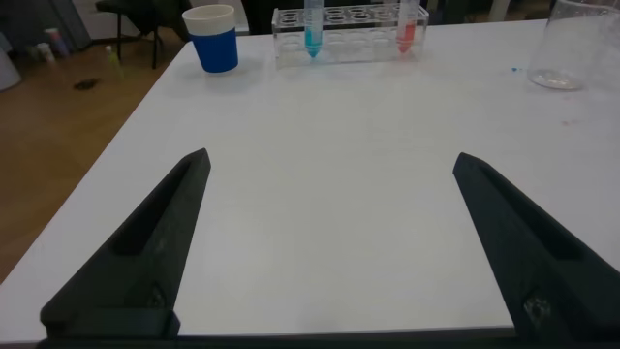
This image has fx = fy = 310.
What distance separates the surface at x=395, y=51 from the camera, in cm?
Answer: Depth: 51 cm.
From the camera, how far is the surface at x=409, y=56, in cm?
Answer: Around 51 cm.
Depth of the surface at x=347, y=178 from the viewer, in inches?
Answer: I'd say 13 in.
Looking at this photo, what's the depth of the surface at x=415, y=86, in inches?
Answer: Depth: 18 in.
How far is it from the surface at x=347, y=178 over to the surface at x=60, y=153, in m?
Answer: Around 1.80 m, point to point.
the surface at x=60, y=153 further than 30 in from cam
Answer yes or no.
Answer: Yes
